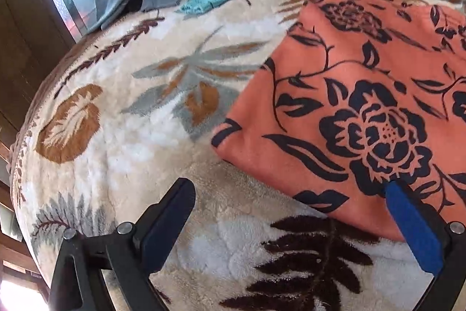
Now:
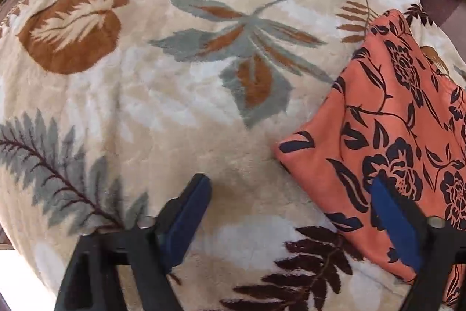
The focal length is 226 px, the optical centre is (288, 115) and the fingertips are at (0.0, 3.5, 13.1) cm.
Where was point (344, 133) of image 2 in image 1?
[280, 105]
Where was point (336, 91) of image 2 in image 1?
[260, 71]
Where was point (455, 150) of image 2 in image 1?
[459, 66]
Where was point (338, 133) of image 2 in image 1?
[270, 107]
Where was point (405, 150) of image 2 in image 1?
[374, 90]
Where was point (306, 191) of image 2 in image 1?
[258, 179]
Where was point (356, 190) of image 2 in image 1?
[317, 158]
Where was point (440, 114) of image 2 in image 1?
[424, 40]
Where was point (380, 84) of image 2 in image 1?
[317, 43]
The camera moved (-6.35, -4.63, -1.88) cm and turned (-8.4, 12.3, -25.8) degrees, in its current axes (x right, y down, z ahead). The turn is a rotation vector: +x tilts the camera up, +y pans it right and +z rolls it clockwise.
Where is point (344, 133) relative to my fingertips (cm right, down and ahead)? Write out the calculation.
In image 1: (280, 105)
Lens distortion: small
Corrected for the turn = (280, 105) rotated by (8.4, -12.3, 25.8) degrees = (244, 58)
Disparity in x = 244 - 344 = -100 px
Pixels from centre = 244 - 288 = -44 px
Depth = (focal length × move right - pixels from centre × move ahead) / disparity = (226 × (-6.35) - (-44) × (-1.88)) / (-100) = (-1435.1 - 82.72) / (-100) = -1517.82 / (-100) = 15.2 cm
Right of the camera = (x - centre x) × depth / focal length = (344 - 288) × 15.2 / 226 = 3.8 cm
Down from the camera = (y - centre y) × depth / focal length = (133 - 115) × 15.2 / 226 = 1.2 cm
From the fingertips = (right, down, depth) - fingertips = (3.8, 1.2, 15.2) - (0.0, 3.5, 13.1) = (3.8, -2.3, 2.1) cm
Would the fingertips close on that exact spot? no
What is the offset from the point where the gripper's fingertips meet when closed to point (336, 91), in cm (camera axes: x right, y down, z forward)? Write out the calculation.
In image 1: (260, 71)
Lens distortion: small
Corrected for the turn = (260, 71) rotated by (8.4, -12.3, 25.8) degrees = (240, 14)
Disparity in x = 240 - 336 = -96 px
Pixels from centre = 240 - 288 = -48 px
Depth = (focal length × move right - pixels from centre × move ahead) / disparity = (226 × (-6.35) - (-48) × (-1.88)) / (-96) = (-1435.1 - 90.24) / (-96) = -1525.34 / (-96) = 15.9 cm
Right of the camera = (x - centre x) × depth / focal length = (336 - 288) × 15.9 / 226 = 3.4 cm
Down from the camera = (y - centre y) × depth / focal length = (91 - 115) × 15.9 / 226 = -1.7 cm
From the fingertips = (right, down, depth) - fingertips = (3.4, -1.7, 15.9) - (0.0, 3.5, 13.1) = (3.4, -5.2, 2.8) cm
Would the fingertips close on that exact spot? no
